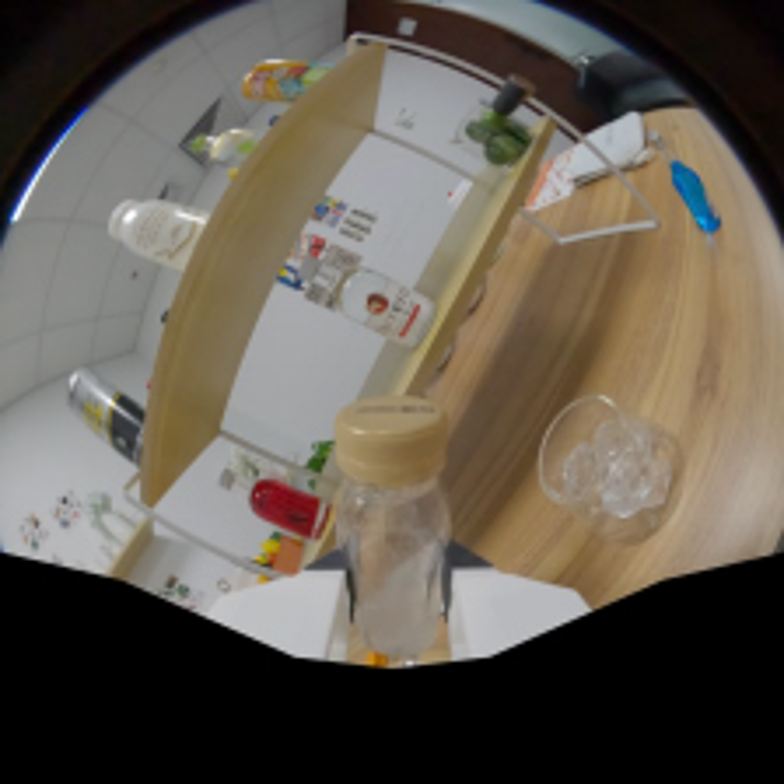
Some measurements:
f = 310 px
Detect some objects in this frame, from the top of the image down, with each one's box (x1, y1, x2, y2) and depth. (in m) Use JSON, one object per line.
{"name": "wooden shelf", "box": [140, 46, 385, 504], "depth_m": 0.210}
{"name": "wooden shelf", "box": [360, 119, 556, 396], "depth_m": 0.202}
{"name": "white bottle", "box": [301, 245, 434, 346], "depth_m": 0.195}
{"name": "clear glass bowl", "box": [539, 396, 679, 542], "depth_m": 0.116}
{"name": "red bottle", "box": [248, 480, 329, 539], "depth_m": 0.232}
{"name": "orange box", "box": [273, 536, 304, 574], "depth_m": 0.653}

